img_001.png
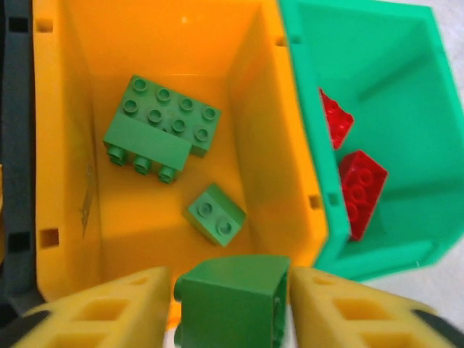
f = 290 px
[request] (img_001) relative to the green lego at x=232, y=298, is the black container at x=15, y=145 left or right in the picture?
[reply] Left.
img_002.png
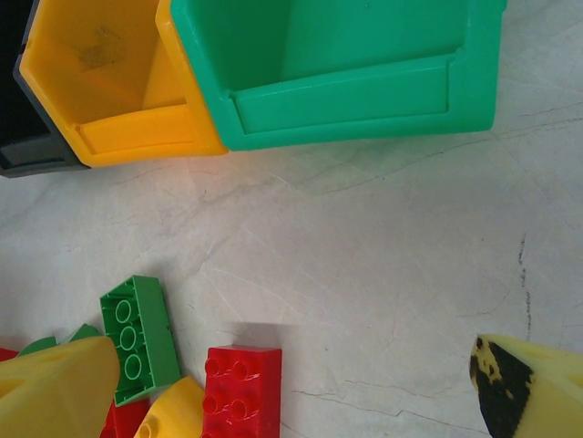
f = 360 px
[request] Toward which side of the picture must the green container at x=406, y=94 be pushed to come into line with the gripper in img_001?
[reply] Left.
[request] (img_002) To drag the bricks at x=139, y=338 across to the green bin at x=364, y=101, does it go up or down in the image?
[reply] Up.
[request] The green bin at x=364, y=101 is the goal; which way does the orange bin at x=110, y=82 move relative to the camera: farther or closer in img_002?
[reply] Closer.
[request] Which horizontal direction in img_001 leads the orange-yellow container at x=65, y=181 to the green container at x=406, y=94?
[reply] Right.
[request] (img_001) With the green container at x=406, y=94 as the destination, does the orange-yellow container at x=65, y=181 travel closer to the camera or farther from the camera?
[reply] Farther.
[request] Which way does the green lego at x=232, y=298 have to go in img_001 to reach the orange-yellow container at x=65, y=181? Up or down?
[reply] Up.
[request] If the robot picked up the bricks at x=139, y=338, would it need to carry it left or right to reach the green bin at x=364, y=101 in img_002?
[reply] Right.
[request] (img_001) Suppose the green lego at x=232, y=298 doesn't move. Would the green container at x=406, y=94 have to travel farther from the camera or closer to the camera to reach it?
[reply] Closer.
